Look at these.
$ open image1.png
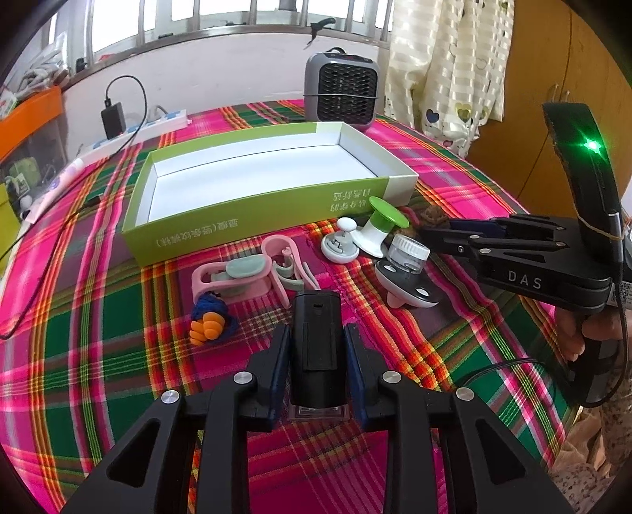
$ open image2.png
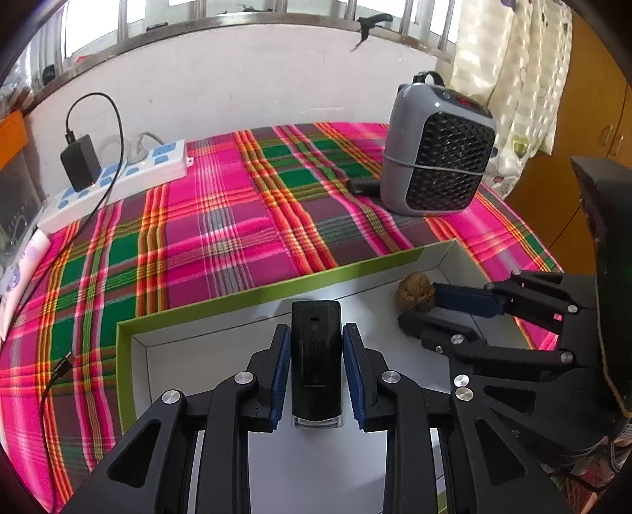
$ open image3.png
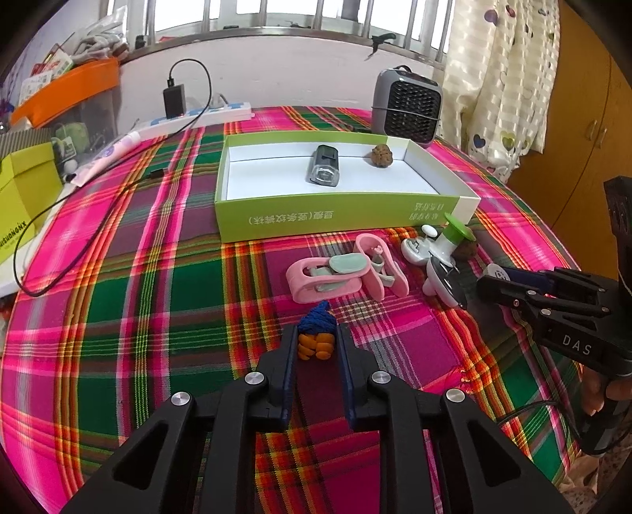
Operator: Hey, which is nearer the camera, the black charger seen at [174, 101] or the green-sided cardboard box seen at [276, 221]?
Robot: green-sided cardboard box
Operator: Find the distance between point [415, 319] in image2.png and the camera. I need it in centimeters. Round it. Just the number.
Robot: 14
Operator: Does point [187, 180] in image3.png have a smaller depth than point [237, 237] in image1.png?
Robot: Nope
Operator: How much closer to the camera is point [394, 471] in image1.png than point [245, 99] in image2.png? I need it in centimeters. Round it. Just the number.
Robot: 30
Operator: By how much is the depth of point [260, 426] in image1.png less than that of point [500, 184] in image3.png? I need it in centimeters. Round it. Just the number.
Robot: 28
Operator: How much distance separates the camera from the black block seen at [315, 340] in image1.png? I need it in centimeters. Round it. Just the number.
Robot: 11
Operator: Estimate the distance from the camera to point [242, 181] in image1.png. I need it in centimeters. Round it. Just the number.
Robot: 22
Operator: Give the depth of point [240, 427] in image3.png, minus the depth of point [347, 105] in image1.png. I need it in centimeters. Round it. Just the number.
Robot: -25
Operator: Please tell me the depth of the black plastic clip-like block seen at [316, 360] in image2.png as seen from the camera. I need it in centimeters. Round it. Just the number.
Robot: 11
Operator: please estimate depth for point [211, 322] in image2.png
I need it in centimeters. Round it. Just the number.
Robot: 13
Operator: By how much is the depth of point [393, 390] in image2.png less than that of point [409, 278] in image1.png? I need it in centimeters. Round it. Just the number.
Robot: 7
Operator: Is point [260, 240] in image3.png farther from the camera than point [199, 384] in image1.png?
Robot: Yep
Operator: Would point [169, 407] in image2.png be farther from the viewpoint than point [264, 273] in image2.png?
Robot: Nope
